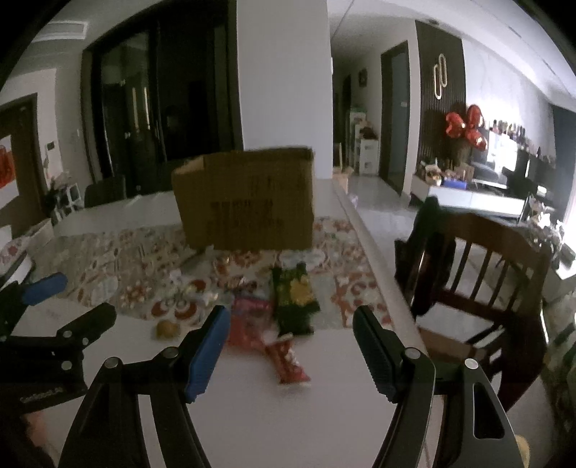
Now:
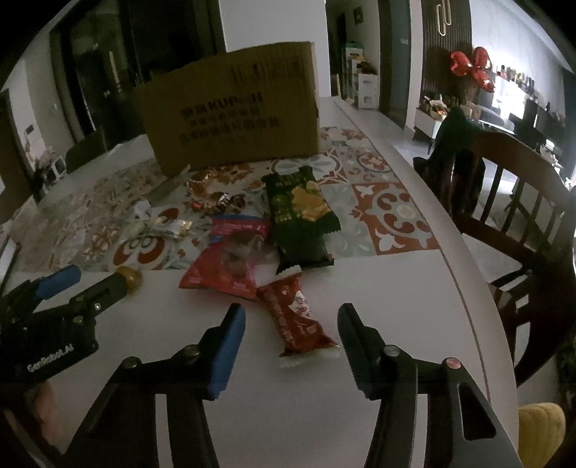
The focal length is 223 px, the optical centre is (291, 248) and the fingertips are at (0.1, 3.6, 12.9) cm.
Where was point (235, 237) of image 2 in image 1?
[252, 312]
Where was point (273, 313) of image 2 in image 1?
[274, 361]
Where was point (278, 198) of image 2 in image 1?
[280, 287]
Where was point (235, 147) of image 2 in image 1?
[250, 237]
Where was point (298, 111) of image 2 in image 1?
[298, 215]
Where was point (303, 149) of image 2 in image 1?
[300, 245]
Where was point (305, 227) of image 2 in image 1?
[297, 309]
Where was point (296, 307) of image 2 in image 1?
[288, 358]
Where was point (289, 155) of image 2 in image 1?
[290, 247]
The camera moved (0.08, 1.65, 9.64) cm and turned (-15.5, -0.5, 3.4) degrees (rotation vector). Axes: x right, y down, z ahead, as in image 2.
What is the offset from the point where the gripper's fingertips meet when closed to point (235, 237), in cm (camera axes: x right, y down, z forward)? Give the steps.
In image 1: (252, 312)
Lens distortion: too large to triangulate
Depth by eye ≈ 16.0 cm
Right of the camera = (x − centre x) × depth / focal length = (235 − 291) × 16.0 / 223 = -4.0 cm
Down from the camera = (y − centre y) × depth / focal length = (237 − 248) × 16.0 / 223 = -0.8 cm
Offset = (right, down, depth) − fingertips = (-4.0, -0.8, 16.0) − (0.1, 3.6, 12.9) = (-4.1, -4.4, 3.1) cm
Would closing now pinch that exact spot? no
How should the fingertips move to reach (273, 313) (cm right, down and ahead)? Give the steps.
In image 1: (274, 361)
Lens distortion: too large to triangulate
Depth by eye ≈ 12.6 cm
Right of the camera ≈ -1.1 cm
Down from the camera ≈ 3.8 cm
Offset = (right, down, depth) − fingertips = (-1.1, 3.8, 12.6) − (0.1, 3.6, 12.9) = (-1.2, 0.2, -0.3) cm
Would closing now pinch that exact spot? yes
